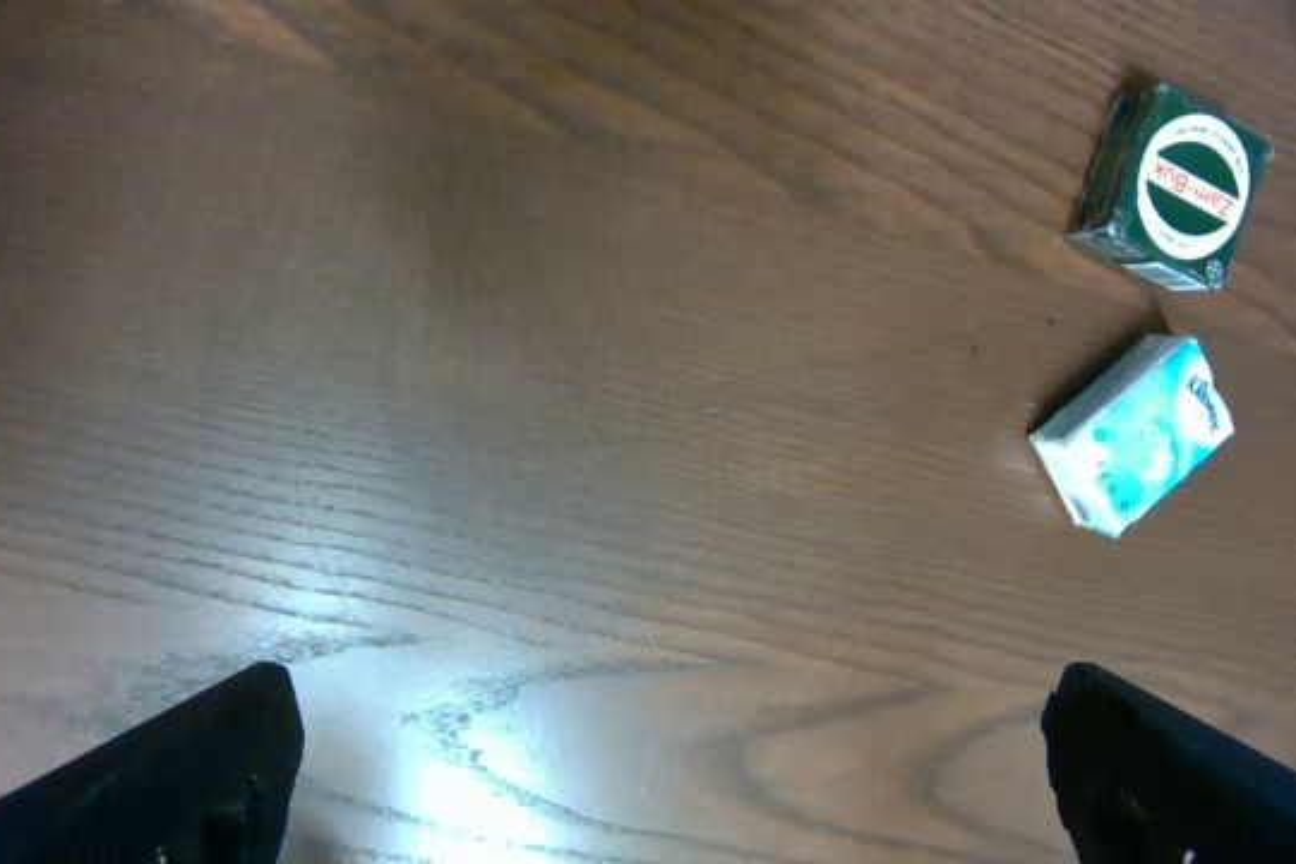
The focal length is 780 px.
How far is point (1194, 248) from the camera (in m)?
0.314
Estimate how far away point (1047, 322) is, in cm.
33.0
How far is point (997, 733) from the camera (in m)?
0.354
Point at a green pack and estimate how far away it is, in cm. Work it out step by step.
Pixel: (1179, 164)
Opposite edges: (1095, 159), (1245, 215)
Size in the image = sqrt((1245 - 1095)^2 + (215 - 159)^2) = 160 px
Real size: about 6.7 cm
Distance = focal length * real size / size in the image = 780 * 6.7 / 160 = 32.7 cm
